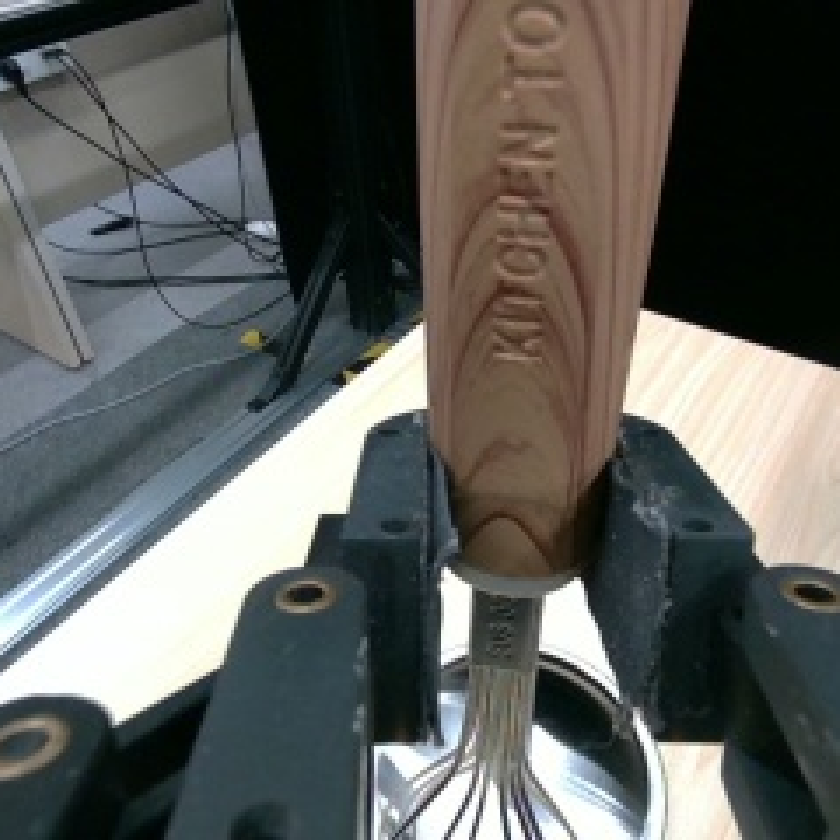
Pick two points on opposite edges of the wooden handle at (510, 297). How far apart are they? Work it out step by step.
True size ≈ 2.4 cm
Endpoints: (428, 297), (642, 297)
Size in pixels = 642 - 428 = 214 px
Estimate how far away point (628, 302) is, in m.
0.085
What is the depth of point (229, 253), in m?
2.092
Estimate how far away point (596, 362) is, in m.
0.086
